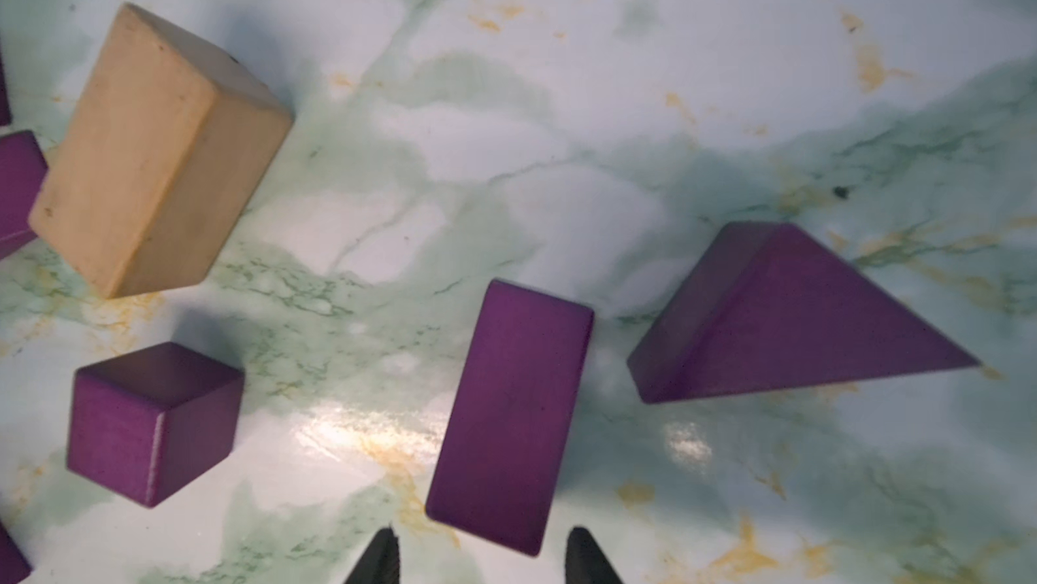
A caption banner slides in from one edge of the photo. From which edge, top or bottom, must it come to cover the purple wedge before the purple brick seen at (511,415)?
top
After a quarter turn to the left, which edge would the purple wedge be closer to, the top or bottom?
top
A sideways reach starts at the purple brick seen at (511,415) and ends at the purple wedge. Which image direction is that, right or left?
right
